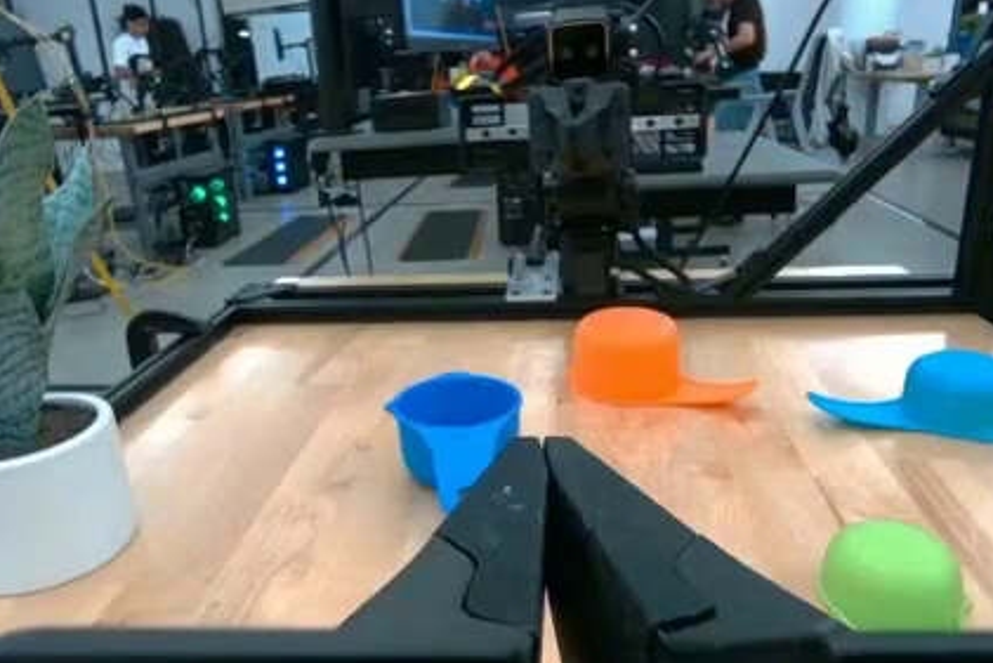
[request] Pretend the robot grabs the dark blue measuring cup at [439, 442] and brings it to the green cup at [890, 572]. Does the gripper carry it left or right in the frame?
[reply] Right.
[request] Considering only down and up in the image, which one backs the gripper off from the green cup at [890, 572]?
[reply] Up.
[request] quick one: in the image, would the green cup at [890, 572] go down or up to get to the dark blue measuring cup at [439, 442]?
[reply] Up.
